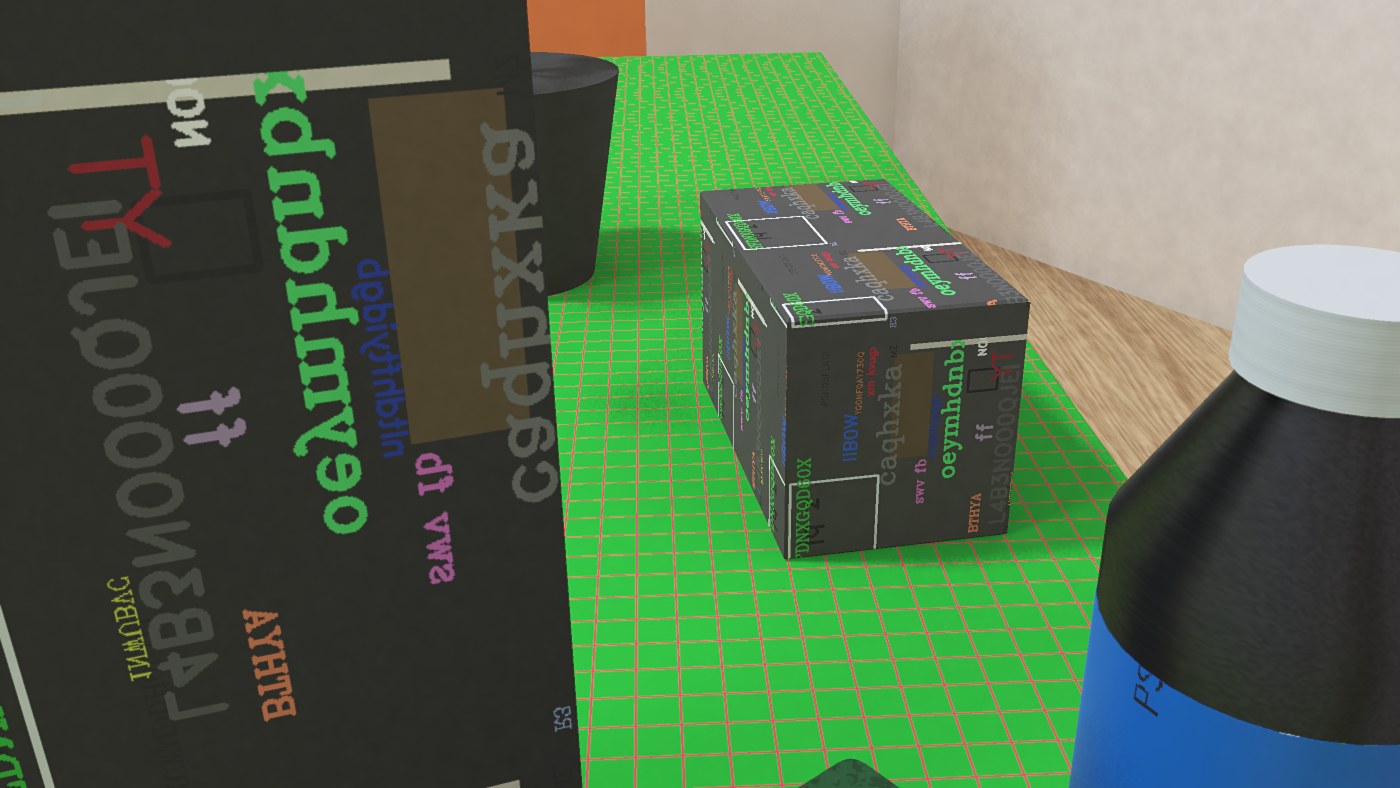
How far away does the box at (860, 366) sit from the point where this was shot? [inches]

13.1 inches.

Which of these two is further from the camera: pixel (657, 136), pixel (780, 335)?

Pixel (657, 136).

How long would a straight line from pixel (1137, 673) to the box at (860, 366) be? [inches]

6.3 inches.

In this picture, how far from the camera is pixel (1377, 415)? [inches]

6.3 inches.

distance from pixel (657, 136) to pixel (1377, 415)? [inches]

26.7 inches.

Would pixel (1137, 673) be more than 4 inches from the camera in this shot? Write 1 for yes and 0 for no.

1

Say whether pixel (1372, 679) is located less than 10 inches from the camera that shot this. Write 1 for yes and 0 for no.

1

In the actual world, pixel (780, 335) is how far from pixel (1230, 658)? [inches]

7.1 inches.

